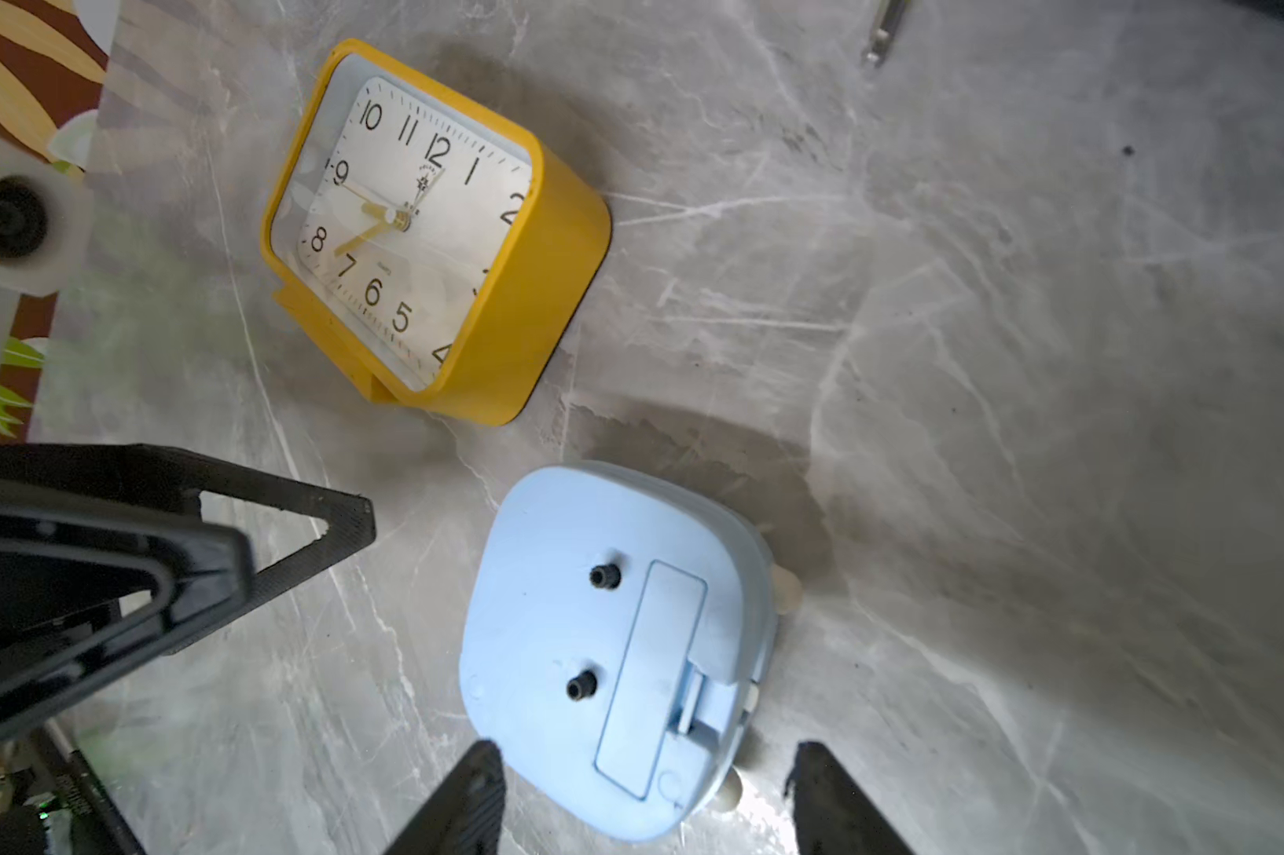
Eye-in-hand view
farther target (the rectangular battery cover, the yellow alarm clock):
The yellow alarm clock.
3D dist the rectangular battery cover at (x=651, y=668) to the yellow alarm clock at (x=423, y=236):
176 millimetres.
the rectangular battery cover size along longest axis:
58 millimetres.
